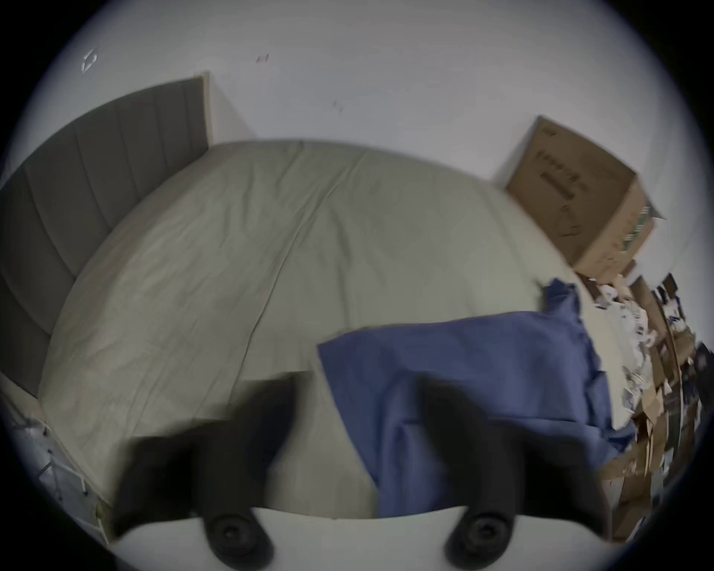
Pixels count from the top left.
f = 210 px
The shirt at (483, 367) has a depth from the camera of 19.0cm.
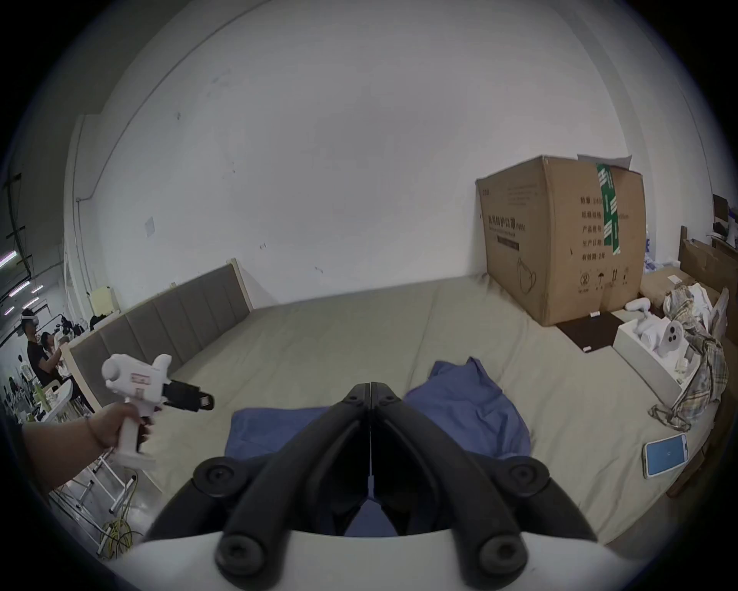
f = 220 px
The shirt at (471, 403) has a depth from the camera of 36.5cm.
